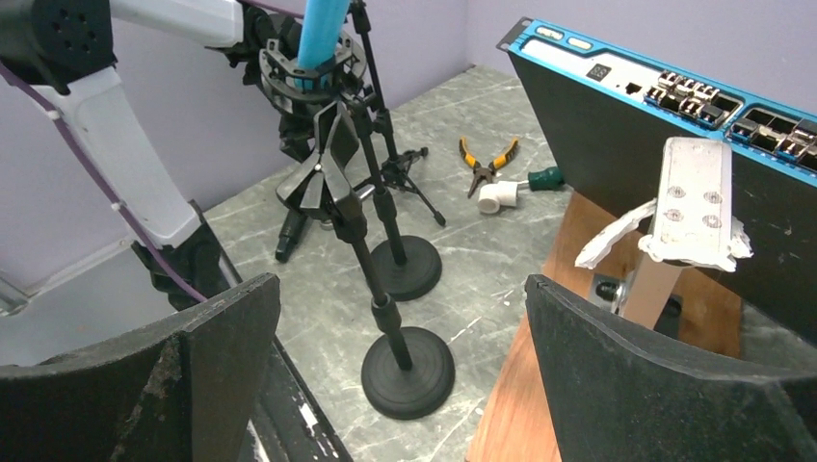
Q1. Would a sideways shift to the camera's left take the gripper away from or toward the blue microphone?
A1. Toward

Q2. Would shifting the gripper to the right, as the camera sees it, shrink its sideways misalignment with the blue microphone?
A2. No

